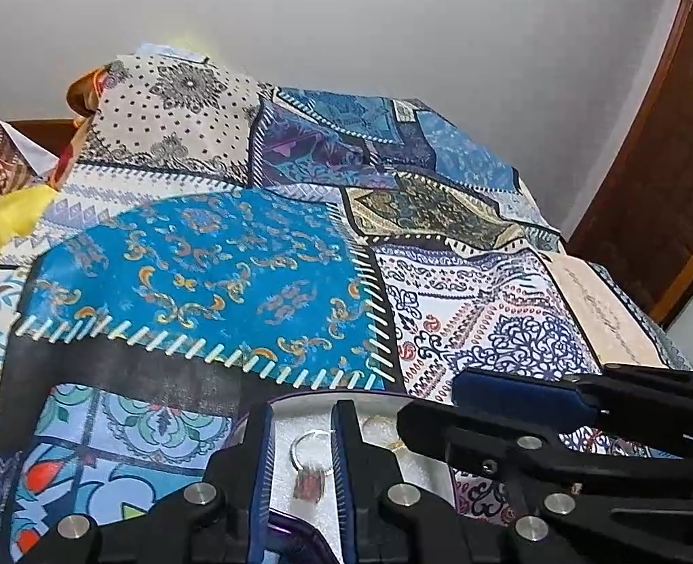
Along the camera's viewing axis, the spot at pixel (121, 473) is 6 in out.
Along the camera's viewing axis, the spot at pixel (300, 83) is 53 in out.
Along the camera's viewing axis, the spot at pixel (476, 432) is 5 in out.
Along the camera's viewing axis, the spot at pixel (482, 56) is 56 in out.
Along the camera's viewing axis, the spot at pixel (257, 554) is 3 in out.
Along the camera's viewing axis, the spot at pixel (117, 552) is 2 in out.
